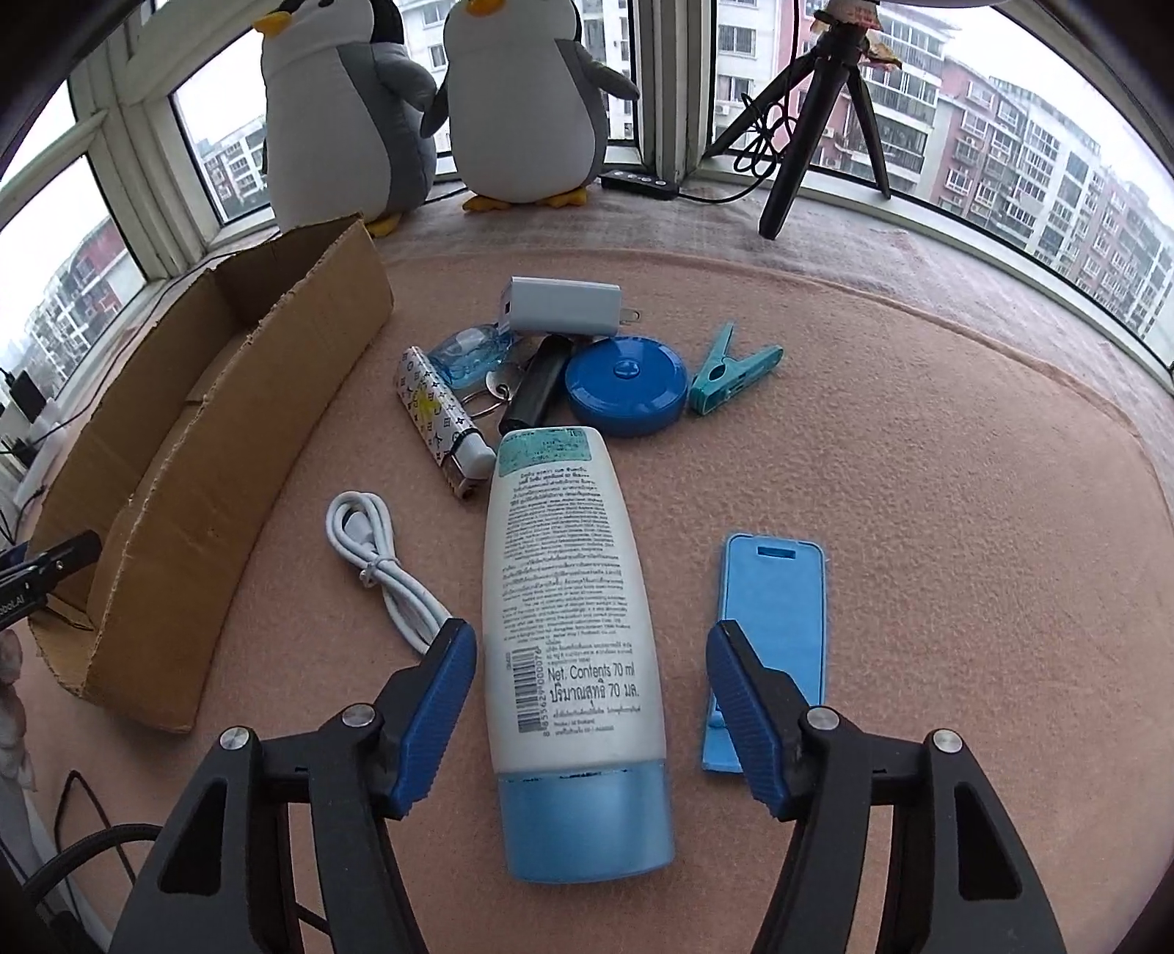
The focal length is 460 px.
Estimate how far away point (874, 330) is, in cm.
20.9
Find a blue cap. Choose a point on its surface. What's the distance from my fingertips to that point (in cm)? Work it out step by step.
Where the fingertips would meet: pixel (593, 634), depth ≈ 12.9 cm
Blue cap: pixel (625, 385), depth ≈ 17.4 cm
Ahead = object depth - fingertip depth = 17.4 - 12.9 = 4.5 cm
Right of the fingertips ≈ 1.3 cm
Down from the fingertips ≈ -8.5 cm
Straight-line distance = sqrt(ahead^2 + right^2 + down^2) = sqrt(4.5^2 + 1.3^2 + (-8.5)^2) = 9.7 cm
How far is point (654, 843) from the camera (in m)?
0.087
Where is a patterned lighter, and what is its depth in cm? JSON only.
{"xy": [462, 455], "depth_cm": 16.0}
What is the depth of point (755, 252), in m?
0.257
